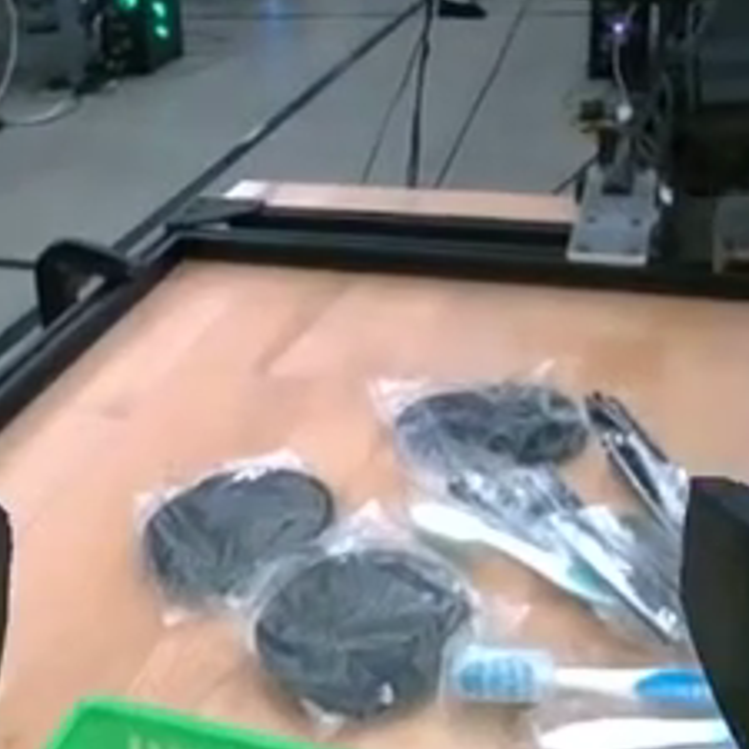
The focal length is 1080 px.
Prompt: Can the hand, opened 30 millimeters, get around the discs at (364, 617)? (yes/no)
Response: no

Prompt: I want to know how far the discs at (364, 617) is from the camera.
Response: about 42.4 centimeters

